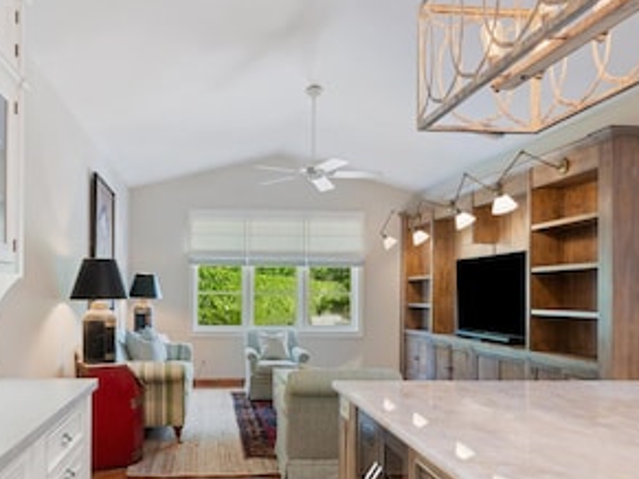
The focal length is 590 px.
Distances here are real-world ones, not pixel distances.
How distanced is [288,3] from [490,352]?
11.8 ft

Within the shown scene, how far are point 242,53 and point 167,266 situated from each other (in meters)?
4.32

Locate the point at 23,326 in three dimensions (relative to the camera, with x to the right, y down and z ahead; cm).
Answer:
(-189, 55, 350)

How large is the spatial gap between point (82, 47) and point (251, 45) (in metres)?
1.17

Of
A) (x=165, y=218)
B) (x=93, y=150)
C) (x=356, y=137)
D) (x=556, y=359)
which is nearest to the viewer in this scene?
(x=556, y=359)

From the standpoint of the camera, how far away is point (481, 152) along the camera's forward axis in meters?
6.23

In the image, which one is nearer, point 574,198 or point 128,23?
point 128,23

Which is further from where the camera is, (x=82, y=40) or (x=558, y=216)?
(x=558, y=216)

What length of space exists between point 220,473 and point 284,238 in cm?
485

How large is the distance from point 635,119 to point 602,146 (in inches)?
9.2

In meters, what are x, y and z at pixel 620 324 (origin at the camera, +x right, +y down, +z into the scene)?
(1.89, 0.57, 4.11)

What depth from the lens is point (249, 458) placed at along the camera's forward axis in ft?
14.3

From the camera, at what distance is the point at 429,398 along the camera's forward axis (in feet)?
7.22

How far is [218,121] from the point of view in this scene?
20.3 ft

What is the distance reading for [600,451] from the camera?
4.88ft

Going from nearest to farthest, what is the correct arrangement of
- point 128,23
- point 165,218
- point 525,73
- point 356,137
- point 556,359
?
point 525,73
point 128,23
point 556,359
point 356,137
point 165,218

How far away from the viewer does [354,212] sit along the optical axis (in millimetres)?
8665

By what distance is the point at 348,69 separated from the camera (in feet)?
16.1

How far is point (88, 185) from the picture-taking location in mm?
5441

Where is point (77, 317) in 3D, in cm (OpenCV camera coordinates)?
(-216, 69, 498)

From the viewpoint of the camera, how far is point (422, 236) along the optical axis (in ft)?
25.0

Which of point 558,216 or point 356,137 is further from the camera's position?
point 356,137

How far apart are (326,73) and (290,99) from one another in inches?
34.1
